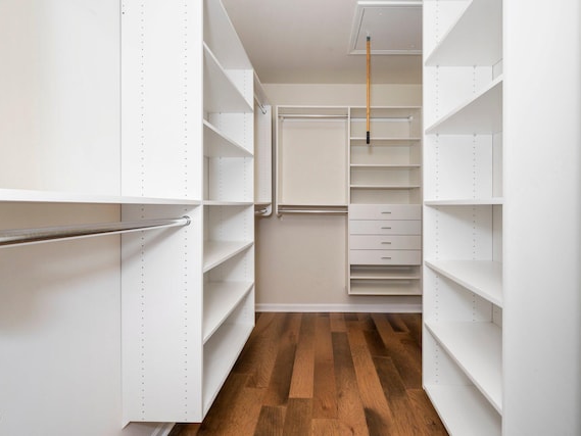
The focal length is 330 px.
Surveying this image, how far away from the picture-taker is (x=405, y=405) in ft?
5.52

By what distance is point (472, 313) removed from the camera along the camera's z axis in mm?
1638

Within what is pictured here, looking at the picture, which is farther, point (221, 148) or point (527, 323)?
point (221, 148)

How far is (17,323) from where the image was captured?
33.7 inches

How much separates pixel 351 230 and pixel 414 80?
1578mm

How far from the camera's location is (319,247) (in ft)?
10.8

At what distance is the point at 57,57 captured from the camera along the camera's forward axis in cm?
97

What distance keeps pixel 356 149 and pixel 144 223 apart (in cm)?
257

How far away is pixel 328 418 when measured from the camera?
1587 mm

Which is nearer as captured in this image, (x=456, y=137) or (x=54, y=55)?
(x=54, y=55)

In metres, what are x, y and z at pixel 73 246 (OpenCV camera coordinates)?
(-0.69, 0.09, 1.04)

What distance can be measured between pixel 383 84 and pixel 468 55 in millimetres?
1851

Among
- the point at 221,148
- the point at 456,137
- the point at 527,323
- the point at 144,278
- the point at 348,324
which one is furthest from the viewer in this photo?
the point at 348,324

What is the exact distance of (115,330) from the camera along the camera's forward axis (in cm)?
124

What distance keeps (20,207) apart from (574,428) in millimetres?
1623

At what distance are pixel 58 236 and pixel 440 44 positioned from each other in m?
1.55

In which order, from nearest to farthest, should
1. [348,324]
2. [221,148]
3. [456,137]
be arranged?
[456,137] → [221,148] → [348,324]

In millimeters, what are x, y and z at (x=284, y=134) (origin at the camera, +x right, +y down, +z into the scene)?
(-60, -839, 3304)

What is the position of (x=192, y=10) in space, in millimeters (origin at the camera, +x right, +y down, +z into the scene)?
(-366, -775, 1236)

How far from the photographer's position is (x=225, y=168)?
93.8 inches

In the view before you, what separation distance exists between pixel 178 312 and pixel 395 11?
7.07 feet

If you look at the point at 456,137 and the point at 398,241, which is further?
the point at 398,241

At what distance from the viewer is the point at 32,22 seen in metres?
0.89
